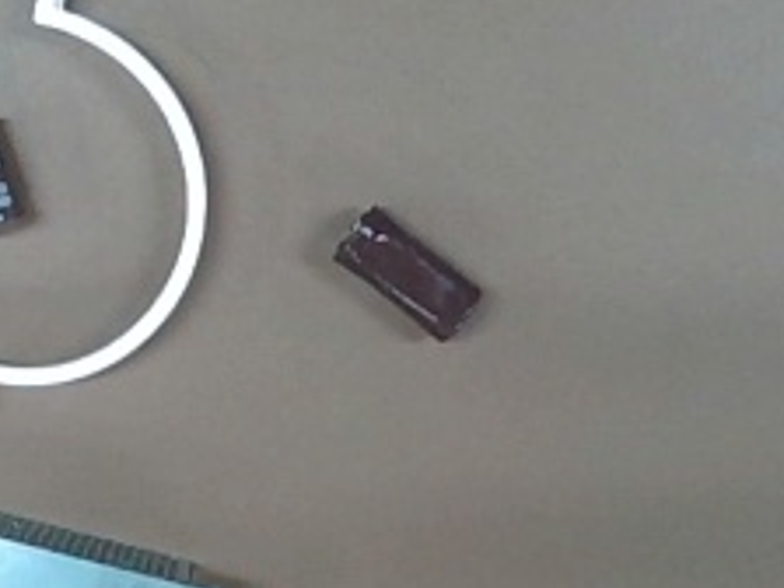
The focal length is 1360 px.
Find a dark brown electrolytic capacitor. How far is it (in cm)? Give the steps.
Position in the image: (379, 250)
Opposite edges: (350, 228), (463, 316)
Size in pixels = sqrt((463 - 350)**2 + (316 - 228)**2) = 143 px
True size ~ 6.3 cm
Distance from the camera = focal length * true size / size in pixels = 1360 * 6.3 / 143 = 59.9 cm
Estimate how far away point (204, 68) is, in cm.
59.2
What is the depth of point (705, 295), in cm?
60.6
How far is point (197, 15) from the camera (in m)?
0.59
